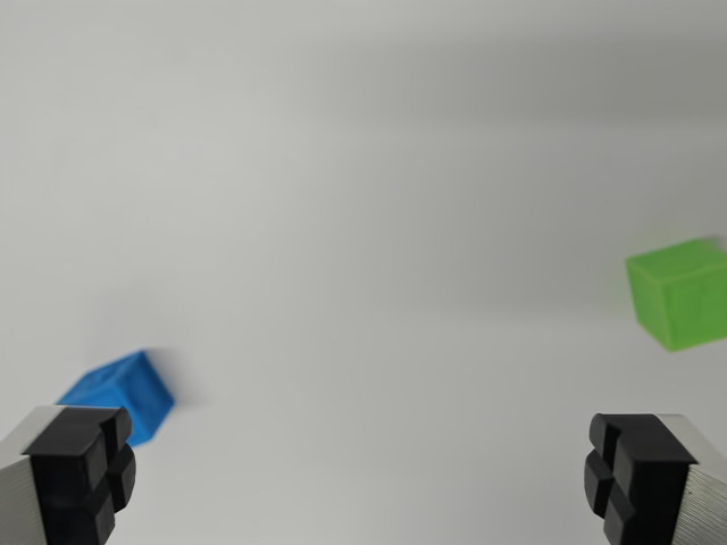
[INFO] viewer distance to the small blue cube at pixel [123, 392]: 40.8 centimeters
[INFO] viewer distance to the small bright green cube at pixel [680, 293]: 38.0 centimeters
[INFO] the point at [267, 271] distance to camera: 43.4 centimeters
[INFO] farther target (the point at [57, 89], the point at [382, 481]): the point at [382, 481]
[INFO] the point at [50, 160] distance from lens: 41.2 centimeters
